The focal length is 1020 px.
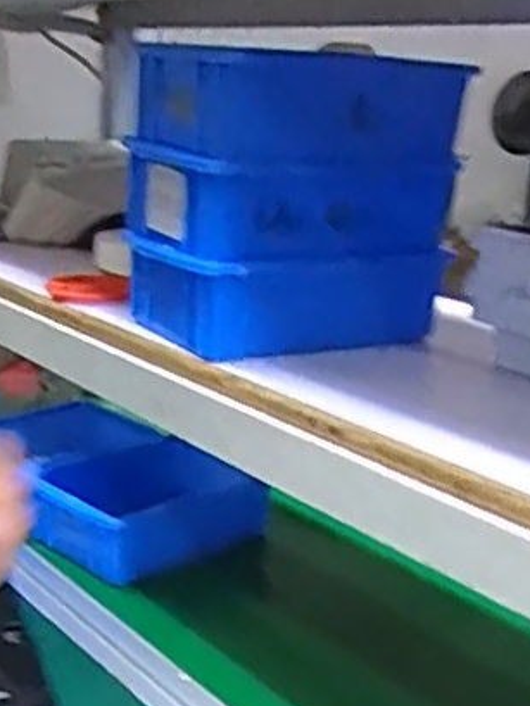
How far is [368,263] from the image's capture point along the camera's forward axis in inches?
26.01

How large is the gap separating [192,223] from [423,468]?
213mm

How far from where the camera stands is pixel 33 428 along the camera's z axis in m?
1.006

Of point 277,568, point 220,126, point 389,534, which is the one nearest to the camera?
point 389,534

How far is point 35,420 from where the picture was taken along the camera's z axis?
1009 millimetres

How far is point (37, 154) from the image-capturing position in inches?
41.40

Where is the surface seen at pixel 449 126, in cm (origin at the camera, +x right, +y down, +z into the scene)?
(11.5, -14.1, 66.7)

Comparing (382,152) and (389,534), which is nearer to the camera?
(389,534)

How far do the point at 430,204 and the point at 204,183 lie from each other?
0.154 m

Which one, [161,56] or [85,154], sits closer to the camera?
[161,56]

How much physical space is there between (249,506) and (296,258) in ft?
0.963

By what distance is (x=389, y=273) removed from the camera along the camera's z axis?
2.209ft

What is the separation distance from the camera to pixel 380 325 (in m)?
0.690

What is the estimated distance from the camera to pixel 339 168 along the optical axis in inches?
24.75

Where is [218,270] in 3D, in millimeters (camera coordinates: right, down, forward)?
(-28, -49, 618)

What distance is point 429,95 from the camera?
648 mm

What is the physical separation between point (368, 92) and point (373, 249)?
95 mm

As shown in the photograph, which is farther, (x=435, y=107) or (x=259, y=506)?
(x=259, y=506)

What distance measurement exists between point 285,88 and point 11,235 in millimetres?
398

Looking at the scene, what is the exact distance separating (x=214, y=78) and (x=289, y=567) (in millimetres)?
519

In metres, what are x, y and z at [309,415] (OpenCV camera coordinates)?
(0.025, 0.035, 0.571)

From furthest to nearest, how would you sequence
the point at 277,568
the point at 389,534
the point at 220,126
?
the point at 277,568 → the point at 220,126 → the point at 389,534

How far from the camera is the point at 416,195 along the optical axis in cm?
66.2
